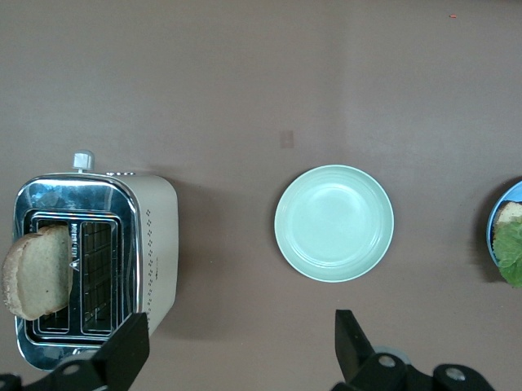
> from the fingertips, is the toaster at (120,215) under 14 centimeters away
No.
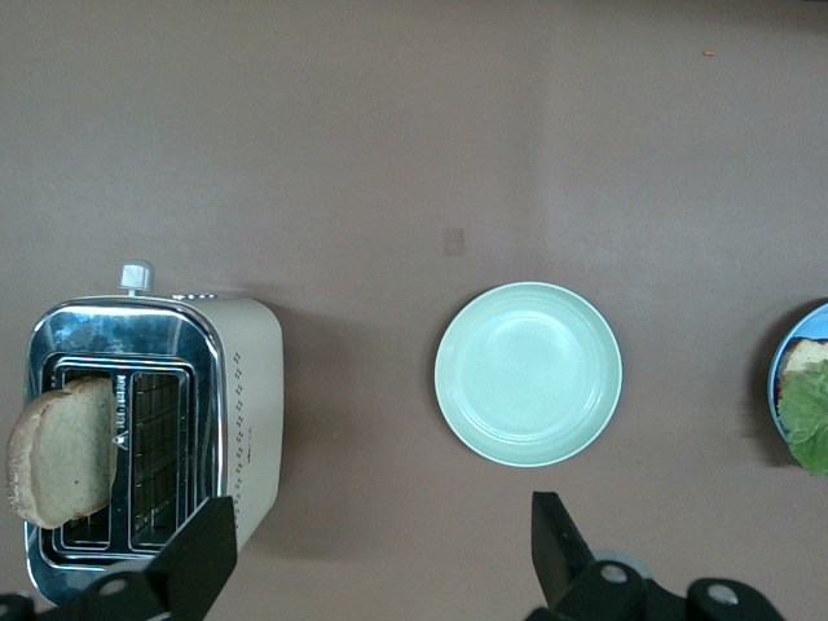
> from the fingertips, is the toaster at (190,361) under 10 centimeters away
No.
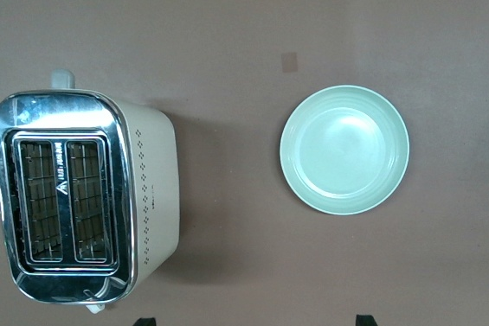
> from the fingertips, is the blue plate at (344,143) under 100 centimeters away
Yes.
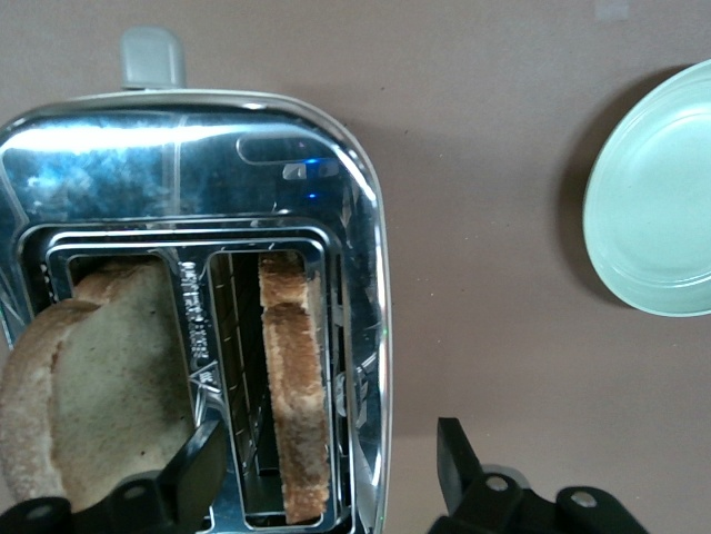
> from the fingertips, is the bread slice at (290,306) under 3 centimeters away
No.
